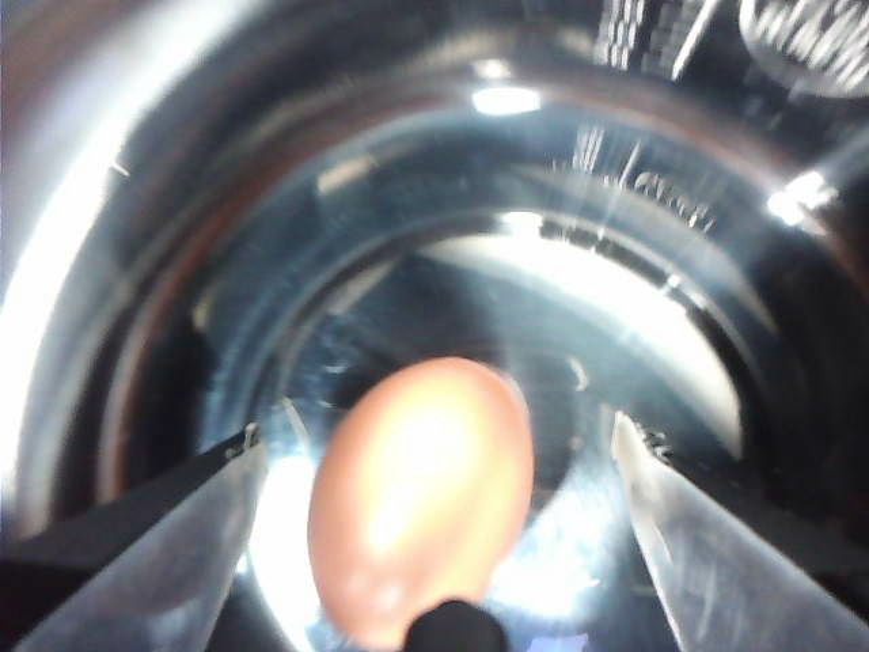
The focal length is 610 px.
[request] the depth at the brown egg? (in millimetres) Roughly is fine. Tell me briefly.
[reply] Its depth is about 106 mm.
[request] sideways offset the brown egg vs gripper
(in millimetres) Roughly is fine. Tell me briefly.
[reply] About 2 mm right, I think.
